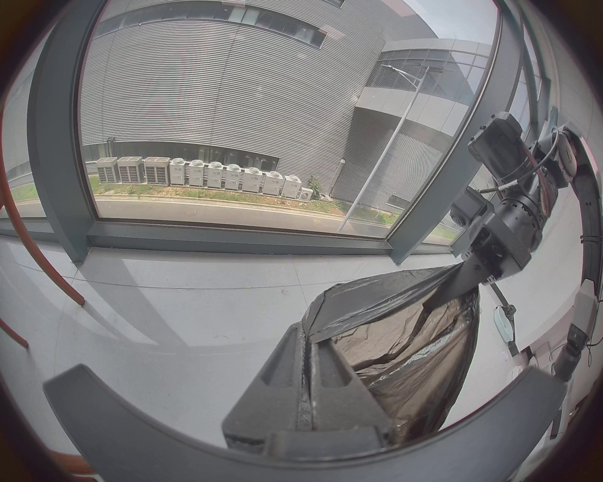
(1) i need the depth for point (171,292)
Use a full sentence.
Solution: Measured from the camera, point (171,292) is 37.7 cm away.
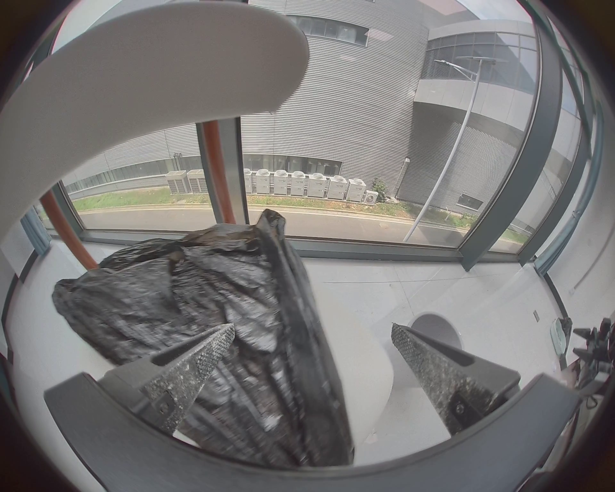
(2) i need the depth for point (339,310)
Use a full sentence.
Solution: Measured from the camera, point (339,310) is 20.4 cm away.
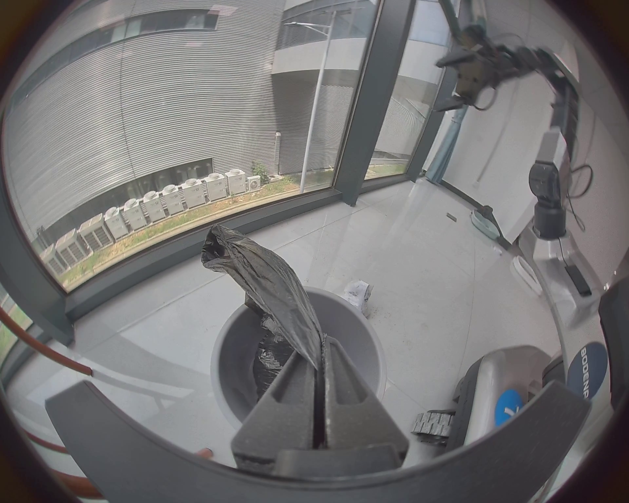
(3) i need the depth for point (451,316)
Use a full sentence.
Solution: Measured from the camera, point (451,316) is 55.5 cm away.
